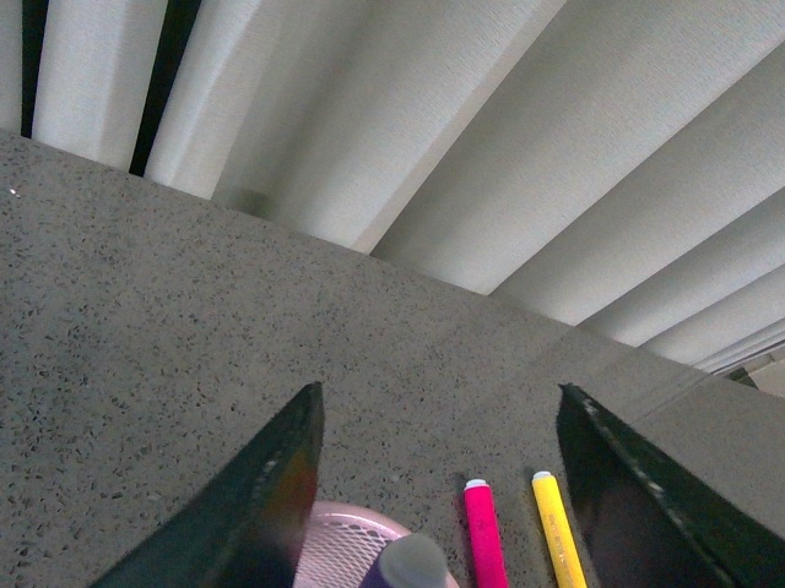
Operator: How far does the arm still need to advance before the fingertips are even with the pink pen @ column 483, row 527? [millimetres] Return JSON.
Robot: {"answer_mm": 98}
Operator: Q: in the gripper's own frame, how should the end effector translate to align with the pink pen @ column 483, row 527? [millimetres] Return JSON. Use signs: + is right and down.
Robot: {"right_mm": 43, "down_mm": 180}
